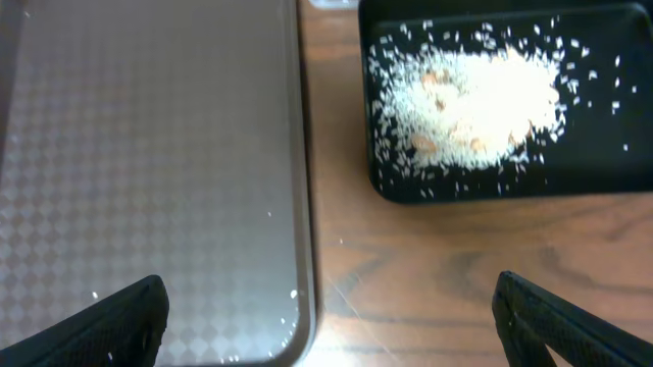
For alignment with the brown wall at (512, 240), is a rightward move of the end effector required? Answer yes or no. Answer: brown wall not found
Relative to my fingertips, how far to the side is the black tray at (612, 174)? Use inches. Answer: 9.0 inches right
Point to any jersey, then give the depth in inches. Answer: no jersey in view
